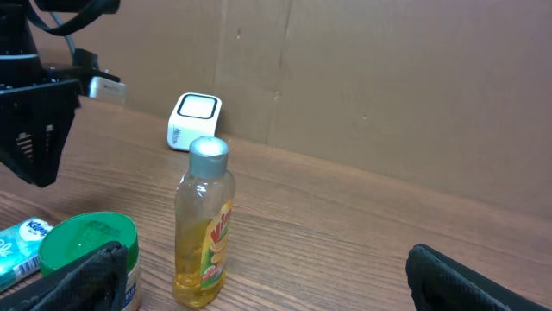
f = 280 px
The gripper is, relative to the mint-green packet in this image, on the right.
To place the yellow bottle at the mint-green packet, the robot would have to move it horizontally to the left in the image.
